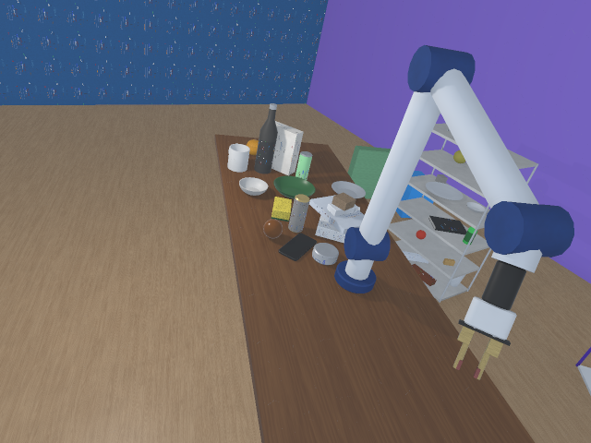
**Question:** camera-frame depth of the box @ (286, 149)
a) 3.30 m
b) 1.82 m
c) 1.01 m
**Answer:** b

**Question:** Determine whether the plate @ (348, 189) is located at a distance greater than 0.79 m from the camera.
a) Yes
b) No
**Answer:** a

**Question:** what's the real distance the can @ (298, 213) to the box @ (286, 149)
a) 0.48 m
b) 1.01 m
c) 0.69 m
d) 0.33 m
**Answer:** a

